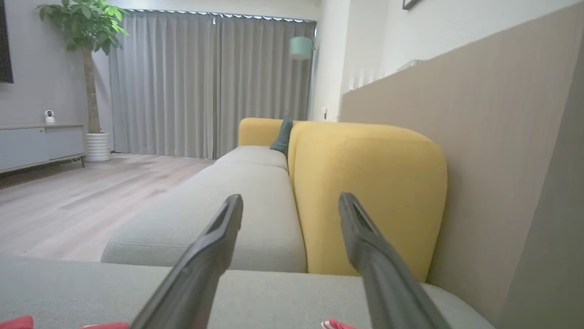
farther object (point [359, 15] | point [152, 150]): Point [152, 150]
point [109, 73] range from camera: 3.58 meters
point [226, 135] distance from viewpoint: 3.83 meters
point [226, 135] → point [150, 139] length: 1.21 meters
